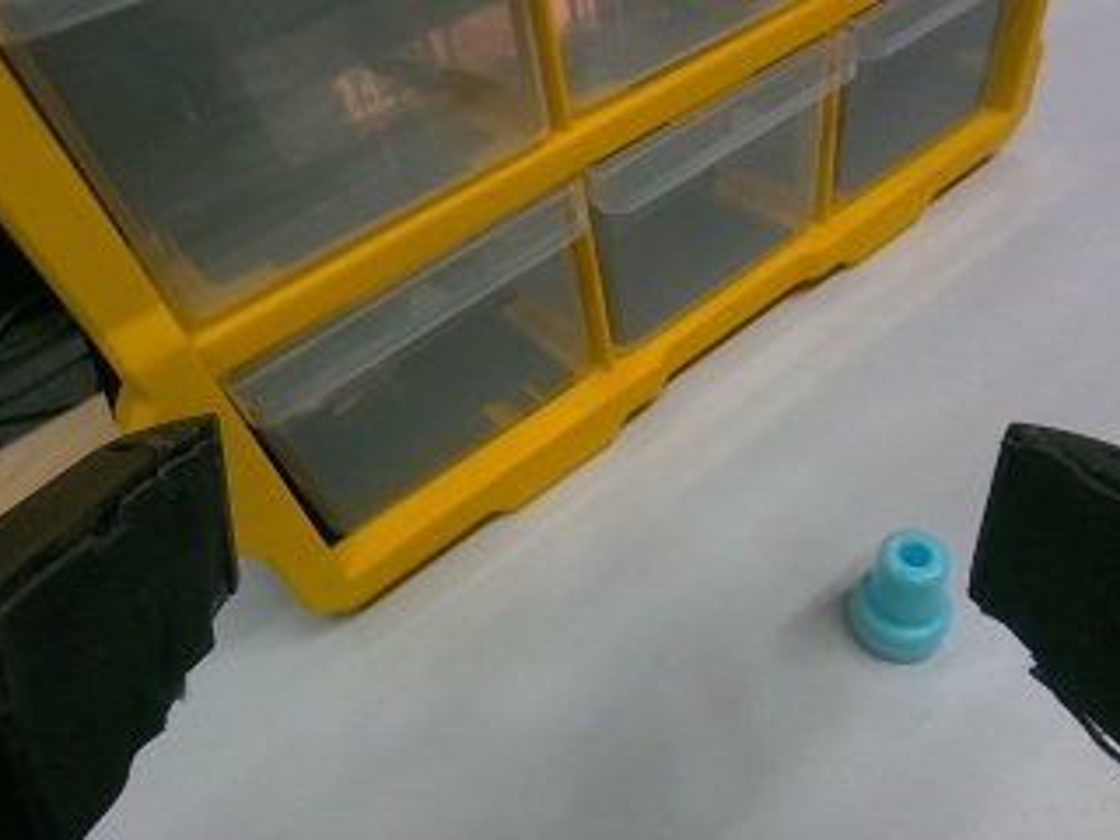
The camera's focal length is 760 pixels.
> Give your best guess for how wide the small blue cap @ [901, 596] is. Answer in centimetres. Leave out the unit.
2.5
> Which of the two, the small blue cap @ [901, 596] or the drawer @ [376, 400], is further from the camera?
drawer
